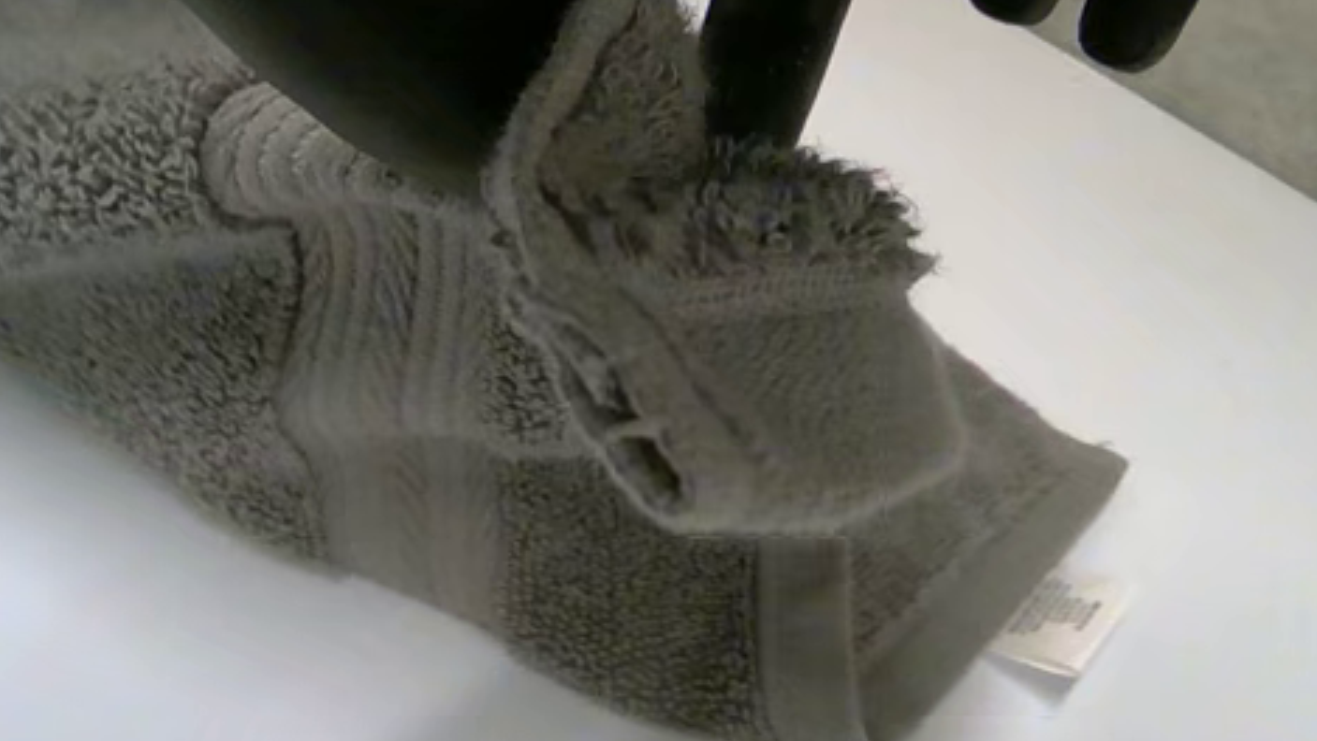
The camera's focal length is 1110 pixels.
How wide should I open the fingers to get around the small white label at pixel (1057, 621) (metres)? 0.031 m
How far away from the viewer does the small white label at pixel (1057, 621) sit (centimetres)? 40.3 cm
